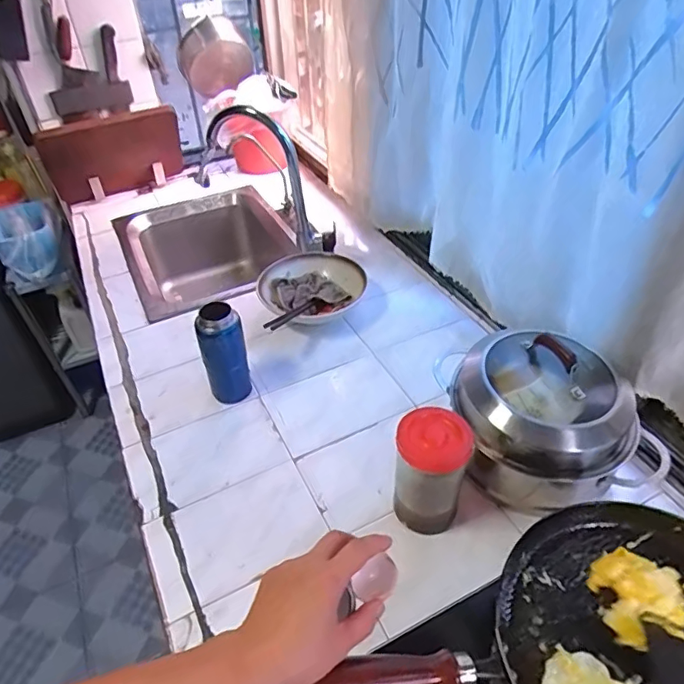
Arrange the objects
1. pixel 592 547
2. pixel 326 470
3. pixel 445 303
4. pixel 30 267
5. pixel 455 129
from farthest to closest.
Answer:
pixel 30 267, pixel 445 303, pixel 455 129, pixel 326 470, pixel 592 547

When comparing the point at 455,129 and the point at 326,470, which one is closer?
the point at 326,470

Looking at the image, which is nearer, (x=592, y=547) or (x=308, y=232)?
(x=592, y=547)

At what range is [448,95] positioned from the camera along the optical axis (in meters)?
0.855

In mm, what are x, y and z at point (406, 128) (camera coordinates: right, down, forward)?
(127, -420, 1032)

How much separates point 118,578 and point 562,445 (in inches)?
46.23

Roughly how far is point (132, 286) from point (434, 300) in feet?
2.104

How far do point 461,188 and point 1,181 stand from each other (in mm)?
1304

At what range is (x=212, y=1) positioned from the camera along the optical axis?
1.469m

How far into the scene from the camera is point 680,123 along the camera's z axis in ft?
1.847

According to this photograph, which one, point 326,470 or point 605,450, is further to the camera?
point 326,470

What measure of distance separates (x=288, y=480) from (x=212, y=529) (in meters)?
0.125

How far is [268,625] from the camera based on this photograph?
38.7 centimetres

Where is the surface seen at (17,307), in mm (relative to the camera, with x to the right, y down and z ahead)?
(-888, -95, 1425)

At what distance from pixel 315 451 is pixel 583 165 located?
0.542 metres

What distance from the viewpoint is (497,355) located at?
0.738m

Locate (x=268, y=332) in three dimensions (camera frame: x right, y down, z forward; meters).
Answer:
(-0.137, -0.017, 0.973)

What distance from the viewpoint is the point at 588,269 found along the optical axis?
745 mm

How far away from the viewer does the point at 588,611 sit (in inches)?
20.74

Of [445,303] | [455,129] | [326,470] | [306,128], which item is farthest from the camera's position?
[306,128]

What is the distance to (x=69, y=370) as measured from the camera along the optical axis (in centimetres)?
159.7

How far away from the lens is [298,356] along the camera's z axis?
93.8 centimetres

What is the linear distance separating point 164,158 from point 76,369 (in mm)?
703
